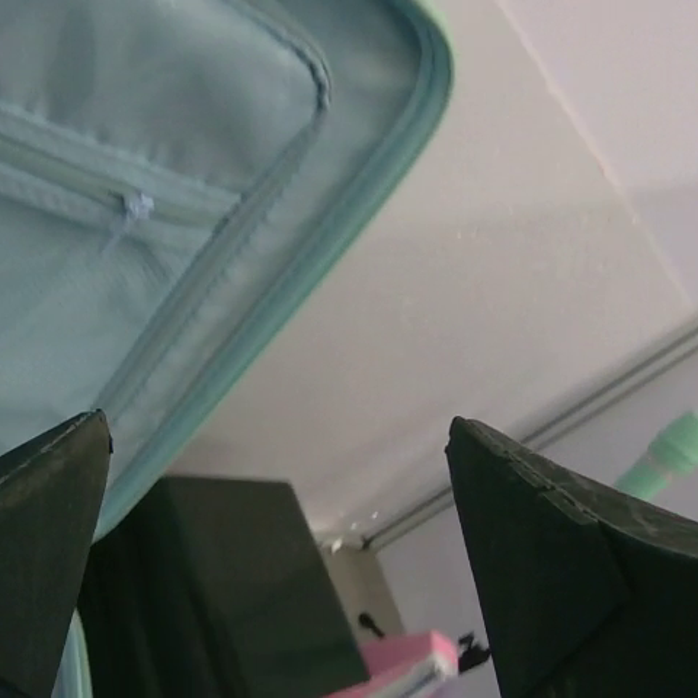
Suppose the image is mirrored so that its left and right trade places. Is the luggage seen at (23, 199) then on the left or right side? Right
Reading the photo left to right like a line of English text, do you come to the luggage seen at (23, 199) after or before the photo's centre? Before
